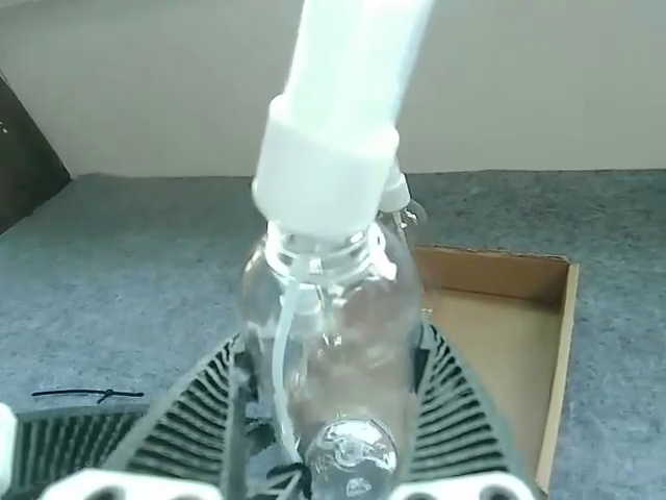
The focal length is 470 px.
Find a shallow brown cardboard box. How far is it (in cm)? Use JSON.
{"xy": [503, 306], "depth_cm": 34.8}
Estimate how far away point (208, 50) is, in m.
0.518
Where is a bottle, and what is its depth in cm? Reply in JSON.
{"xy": [331, 309], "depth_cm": 10.3}
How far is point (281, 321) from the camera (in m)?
0.105
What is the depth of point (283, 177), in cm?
8.3
